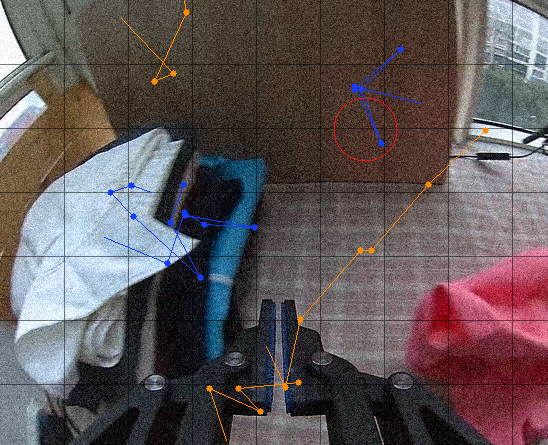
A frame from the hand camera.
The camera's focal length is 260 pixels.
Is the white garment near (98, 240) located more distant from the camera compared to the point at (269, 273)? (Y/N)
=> N
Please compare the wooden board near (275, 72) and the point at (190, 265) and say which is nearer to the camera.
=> the point at (190, 265)
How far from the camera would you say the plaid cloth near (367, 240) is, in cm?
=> ~31.5 centimetres
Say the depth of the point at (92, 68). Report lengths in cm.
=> ~31.2 centimetres
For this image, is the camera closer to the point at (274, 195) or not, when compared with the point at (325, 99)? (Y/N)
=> N
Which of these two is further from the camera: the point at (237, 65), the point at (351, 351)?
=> the point at (237, 65)
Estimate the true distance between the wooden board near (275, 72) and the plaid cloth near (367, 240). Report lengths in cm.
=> ~24.8 centimetres
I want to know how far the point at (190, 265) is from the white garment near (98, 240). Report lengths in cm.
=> ~8.6 centimetres
